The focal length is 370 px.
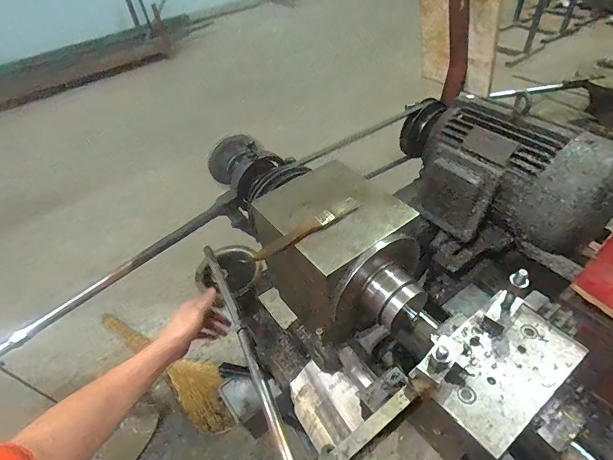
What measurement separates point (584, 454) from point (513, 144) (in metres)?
0.43

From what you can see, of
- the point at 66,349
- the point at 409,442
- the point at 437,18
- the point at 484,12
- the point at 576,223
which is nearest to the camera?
the point at 409,442

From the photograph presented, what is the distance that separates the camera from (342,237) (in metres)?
0.46

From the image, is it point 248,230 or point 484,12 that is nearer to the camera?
point 248,230

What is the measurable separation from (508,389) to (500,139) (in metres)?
0.40

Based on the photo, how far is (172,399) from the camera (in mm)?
1351

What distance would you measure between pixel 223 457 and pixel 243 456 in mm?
68

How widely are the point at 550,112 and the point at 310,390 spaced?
1135mm

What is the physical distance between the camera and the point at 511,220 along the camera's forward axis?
2.072 feet

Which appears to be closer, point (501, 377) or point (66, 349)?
point (501, 377)

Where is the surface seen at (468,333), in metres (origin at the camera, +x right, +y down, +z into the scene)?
(0.200, 0.128, 0.459)

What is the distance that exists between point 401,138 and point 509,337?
47.1cm

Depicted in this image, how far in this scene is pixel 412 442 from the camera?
41.6cm

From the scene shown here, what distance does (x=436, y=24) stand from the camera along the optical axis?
856 mm

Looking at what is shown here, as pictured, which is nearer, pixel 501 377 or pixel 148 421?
pixel 501 377

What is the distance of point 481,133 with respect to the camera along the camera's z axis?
25.08 inches

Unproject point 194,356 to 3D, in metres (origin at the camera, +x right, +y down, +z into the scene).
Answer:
(-0.447, 0.505, 1.489)

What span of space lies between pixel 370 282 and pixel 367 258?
0.136 ft

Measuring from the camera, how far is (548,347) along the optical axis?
1.434ft

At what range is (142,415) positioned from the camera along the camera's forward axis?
4.327 feet

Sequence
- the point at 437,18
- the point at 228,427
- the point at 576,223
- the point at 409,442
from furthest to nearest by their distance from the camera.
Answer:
1. the point at 228,427
2. the point at 437,18
3. the point at 576,223
4. the point at 409,442

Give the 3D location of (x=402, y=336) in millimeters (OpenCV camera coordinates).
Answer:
(148, 164, 570)

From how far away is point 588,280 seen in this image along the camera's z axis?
479mm
